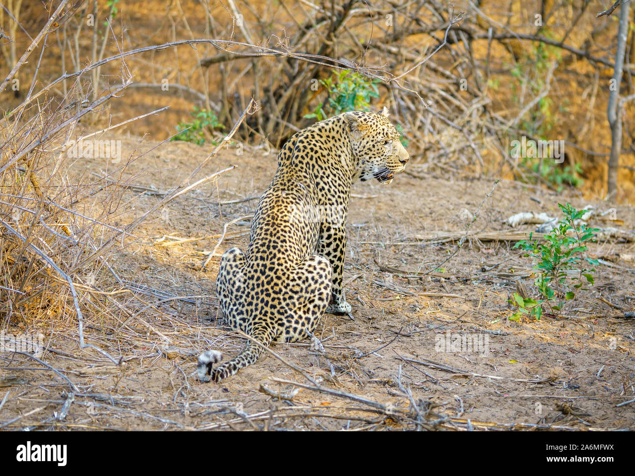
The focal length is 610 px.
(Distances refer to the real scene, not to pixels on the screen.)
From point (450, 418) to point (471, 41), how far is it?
9.25 meters

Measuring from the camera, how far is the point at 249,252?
182 inches

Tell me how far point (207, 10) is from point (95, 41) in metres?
1.97

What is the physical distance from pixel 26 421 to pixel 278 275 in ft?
6.21

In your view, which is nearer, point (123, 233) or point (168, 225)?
point (123, 233)

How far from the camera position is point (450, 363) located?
438cm

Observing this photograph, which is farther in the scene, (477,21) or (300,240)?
(477,21)

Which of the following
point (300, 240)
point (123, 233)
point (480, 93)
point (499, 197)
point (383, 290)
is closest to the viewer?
point (123, 233)

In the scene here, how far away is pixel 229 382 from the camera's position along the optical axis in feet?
12.5

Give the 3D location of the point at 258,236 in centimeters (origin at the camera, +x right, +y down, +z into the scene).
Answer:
(-45, -2, 462)

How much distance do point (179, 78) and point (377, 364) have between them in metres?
9.66

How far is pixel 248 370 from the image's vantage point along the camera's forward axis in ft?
13.0

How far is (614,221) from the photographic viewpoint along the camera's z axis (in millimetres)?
8321

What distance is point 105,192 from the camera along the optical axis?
18.0ft

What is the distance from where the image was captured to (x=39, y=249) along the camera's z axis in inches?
160

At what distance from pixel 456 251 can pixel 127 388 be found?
3.84 metres

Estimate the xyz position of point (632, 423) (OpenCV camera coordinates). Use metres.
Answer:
(1.87, 1.10, 3.61)

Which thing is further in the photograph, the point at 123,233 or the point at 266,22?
the point at 266,22

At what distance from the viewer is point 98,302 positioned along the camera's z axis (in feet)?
14.2

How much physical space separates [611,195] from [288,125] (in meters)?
5.83

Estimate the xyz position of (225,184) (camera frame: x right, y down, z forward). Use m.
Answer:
(-1.26, -0.73, 8.24)

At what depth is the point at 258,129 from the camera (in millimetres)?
10894

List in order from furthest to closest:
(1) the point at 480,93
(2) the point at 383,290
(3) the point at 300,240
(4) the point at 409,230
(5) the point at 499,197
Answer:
(1) the point at 480,93
(5) the point at 499,197
(4) the point at 409,230
(2) the point at 383,290
(3) the point at 300,240
